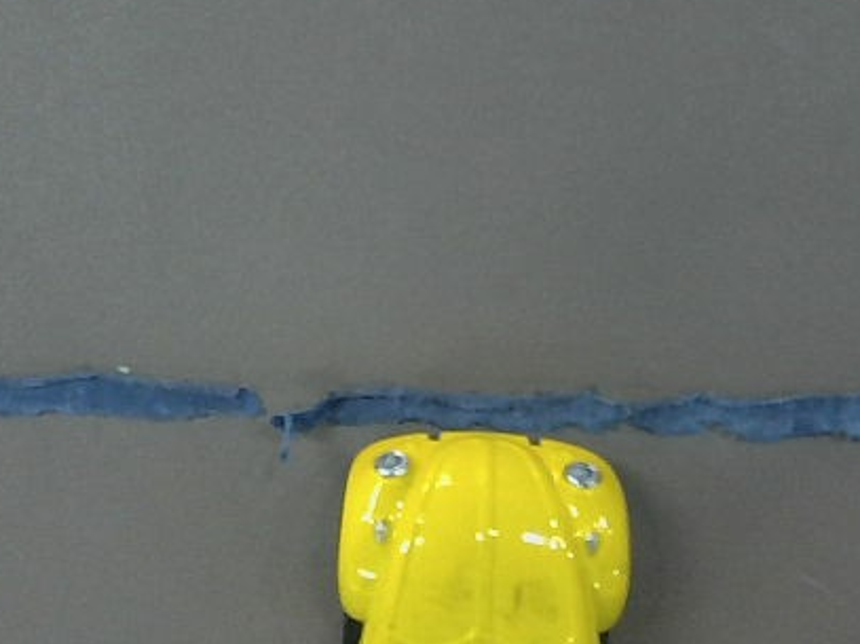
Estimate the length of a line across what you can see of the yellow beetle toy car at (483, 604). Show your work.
Real size ≈ 4.4 cm
Edges: (341, 604), (626, 604)
Size in the image = 626 − 341 = 285 px
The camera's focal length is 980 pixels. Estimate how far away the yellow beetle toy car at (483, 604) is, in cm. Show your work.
Distance from the camera = focal length × real size ÷ size in the image = 980 × 4.4 ÷ 285 = 15.1 cm
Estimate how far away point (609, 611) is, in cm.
15.0
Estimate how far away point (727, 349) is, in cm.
17.8
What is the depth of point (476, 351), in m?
0.18
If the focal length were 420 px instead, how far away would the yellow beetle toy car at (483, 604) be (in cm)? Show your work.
Distance from the camera = focal length × real size ÷ size in the image = 420 × 4.4 ÷ 285 = 6.5 cm
